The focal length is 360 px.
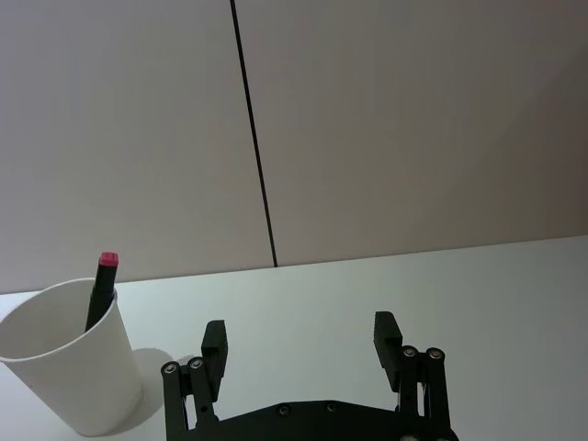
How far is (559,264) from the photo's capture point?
44.5cm

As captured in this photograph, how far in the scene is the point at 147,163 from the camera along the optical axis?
16.36 inches

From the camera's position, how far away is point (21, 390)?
36.1 cm

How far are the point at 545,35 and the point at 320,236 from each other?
1.048 feet

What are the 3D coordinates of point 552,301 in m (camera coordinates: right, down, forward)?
(0.289, 0.090, 0.398)

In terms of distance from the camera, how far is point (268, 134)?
1.324 feet

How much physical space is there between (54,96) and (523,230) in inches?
22.92

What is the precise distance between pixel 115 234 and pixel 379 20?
0.394m

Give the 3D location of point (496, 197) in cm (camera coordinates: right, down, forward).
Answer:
(25.5, -3.0, 44.9)

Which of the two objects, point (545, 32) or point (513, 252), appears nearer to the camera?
point (545, 32)

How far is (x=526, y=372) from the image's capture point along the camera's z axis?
0.331m

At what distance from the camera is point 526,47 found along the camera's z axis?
1.191 feet

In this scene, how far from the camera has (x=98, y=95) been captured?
14.83 inches

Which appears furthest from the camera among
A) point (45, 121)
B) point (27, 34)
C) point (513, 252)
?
point (513, 252)

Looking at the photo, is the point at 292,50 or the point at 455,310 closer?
the point at 292,50

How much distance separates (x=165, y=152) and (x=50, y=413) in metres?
0.283

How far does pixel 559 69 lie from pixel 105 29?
1.516ft

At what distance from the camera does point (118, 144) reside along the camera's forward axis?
1.326 ft

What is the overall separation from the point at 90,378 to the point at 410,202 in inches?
14.82

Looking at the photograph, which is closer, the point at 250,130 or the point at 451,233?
the point at 250,130

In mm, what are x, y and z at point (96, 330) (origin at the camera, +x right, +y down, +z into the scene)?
(-143, 80, 264)

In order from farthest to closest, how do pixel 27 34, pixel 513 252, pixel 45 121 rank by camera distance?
1. pixel 513 252
2. pixel 45 121
3. pixel 27 34

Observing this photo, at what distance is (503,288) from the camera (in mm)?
419
